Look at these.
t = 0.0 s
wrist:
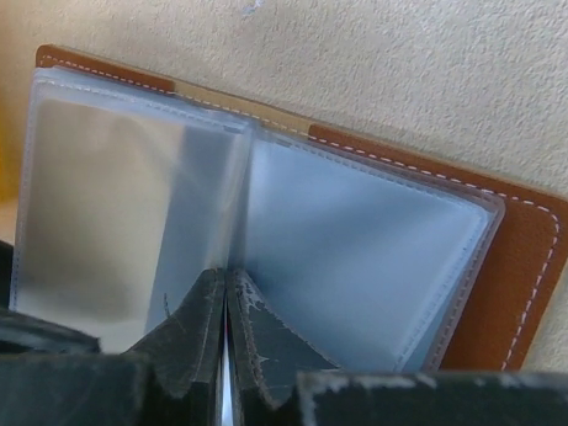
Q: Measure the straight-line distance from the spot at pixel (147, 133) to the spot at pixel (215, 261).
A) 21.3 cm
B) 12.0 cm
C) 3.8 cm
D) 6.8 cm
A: C
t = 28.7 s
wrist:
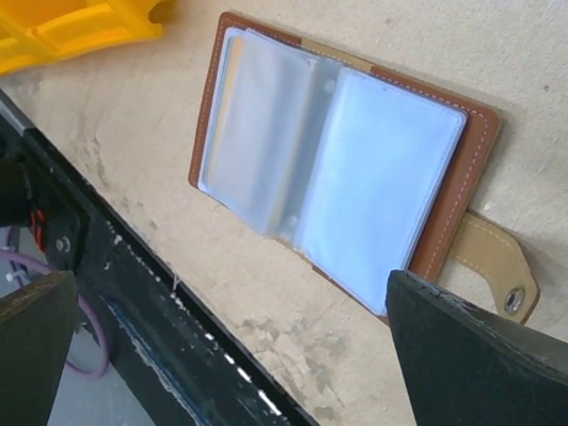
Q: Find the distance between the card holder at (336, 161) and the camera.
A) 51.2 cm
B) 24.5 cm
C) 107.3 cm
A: B
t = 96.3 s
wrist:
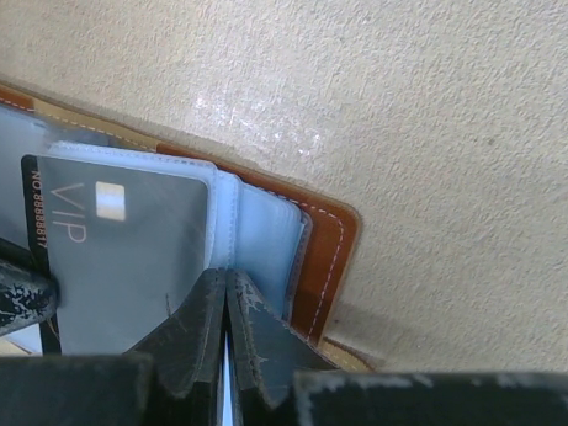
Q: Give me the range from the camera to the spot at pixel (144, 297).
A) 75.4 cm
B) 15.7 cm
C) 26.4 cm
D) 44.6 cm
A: B
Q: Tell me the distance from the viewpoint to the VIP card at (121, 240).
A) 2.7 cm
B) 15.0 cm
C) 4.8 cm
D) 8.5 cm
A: B
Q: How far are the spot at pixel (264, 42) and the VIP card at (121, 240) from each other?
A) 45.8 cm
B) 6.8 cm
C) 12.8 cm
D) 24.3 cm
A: B
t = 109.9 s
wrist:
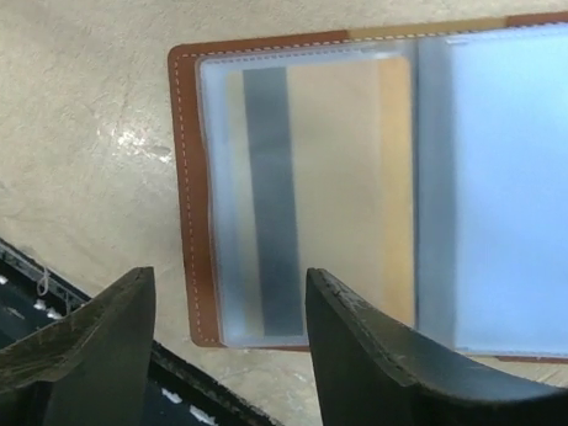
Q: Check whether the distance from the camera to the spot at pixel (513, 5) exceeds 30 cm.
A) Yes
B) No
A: B
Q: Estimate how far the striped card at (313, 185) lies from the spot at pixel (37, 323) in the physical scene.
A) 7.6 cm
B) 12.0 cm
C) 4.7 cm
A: B
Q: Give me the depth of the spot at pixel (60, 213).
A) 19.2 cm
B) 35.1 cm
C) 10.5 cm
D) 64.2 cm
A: A
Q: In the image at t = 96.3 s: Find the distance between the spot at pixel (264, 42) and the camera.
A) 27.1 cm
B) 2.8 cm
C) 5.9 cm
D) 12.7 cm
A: D
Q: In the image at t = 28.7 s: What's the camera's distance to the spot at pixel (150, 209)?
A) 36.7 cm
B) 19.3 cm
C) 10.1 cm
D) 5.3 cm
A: A
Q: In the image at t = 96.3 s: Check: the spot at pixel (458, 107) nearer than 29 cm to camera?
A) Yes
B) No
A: A
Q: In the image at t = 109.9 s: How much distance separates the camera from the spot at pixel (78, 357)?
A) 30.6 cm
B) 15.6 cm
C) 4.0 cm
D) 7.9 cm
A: D
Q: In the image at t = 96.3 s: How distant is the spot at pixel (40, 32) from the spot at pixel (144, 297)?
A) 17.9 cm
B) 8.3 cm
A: B
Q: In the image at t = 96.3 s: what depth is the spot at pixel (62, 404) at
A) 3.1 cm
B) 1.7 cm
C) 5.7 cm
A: A
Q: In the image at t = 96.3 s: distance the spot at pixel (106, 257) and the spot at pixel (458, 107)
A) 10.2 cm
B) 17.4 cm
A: A
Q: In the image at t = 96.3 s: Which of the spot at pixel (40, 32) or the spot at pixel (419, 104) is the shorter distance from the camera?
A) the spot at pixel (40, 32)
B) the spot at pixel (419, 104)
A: B
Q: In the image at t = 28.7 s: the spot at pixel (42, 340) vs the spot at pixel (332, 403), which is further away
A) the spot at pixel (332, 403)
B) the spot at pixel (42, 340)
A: A
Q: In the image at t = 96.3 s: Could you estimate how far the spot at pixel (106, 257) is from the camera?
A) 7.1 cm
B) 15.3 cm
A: B
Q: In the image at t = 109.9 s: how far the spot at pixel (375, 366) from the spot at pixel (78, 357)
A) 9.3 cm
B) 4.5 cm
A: B
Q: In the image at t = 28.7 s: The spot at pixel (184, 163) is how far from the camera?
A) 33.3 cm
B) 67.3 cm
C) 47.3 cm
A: A
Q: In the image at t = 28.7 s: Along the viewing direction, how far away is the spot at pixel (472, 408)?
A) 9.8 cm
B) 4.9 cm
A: A
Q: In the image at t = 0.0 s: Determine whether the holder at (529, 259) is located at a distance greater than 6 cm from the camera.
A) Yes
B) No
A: A
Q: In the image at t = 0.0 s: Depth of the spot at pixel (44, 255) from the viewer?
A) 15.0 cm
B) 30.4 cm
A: A
